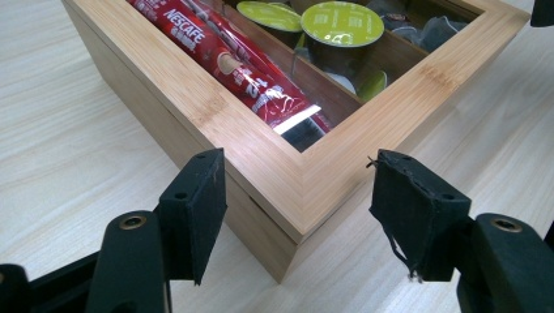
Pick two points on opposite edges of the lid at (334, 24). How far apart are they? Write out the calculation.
Physical size ≈ 5.1 cm
Opposite edges: (302, 24), (382, 24)
Size in pixels = 382 − 302 = 80 px
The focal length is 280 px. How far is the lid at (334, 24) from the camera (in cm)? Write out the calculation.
Depth = focal length × physical size ÷ size in pixels = 280 × 5.1 ÷ 80 = 17.9 cm
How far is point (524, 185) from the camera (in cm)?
21.9
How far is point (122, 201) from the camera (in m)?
0.187
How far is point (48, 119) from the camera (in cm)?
22.0
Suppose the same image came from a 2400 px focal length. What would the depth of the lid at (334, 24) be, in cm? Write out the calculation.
Depth = focal length × physical size ÷ size in pixels = 2400 × 5.1 ÷ 80 = 153.0 cm
